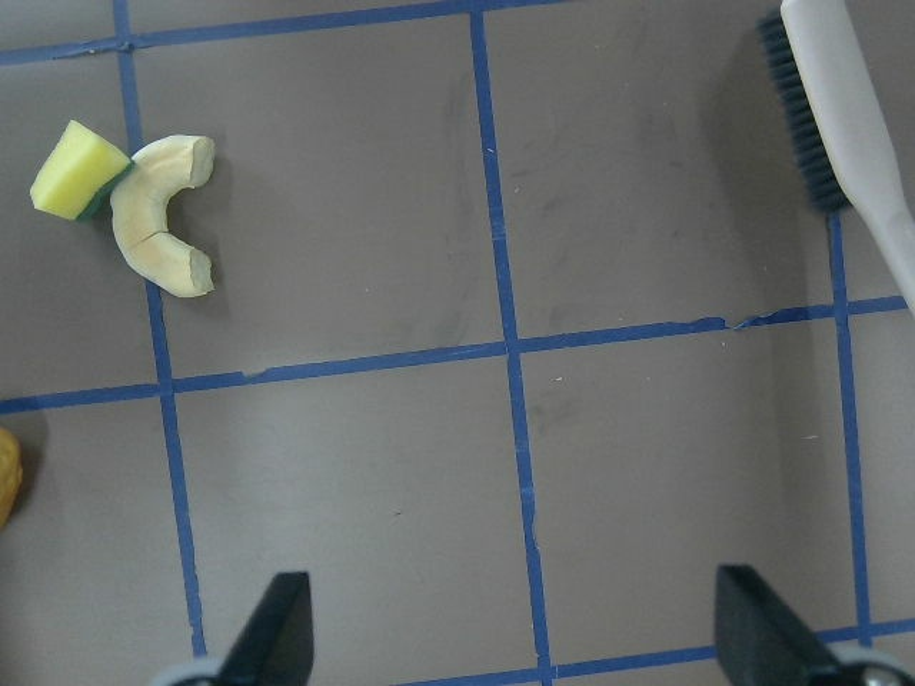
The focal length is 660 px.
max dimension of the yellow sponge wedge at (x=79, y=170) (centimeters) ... 5.9
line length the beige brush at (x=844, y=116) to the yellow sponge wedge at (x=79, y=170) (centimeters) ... 47.8
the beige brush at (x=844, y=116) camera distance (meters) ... 0.412
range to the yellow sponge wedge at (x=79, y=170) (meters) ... 0.409
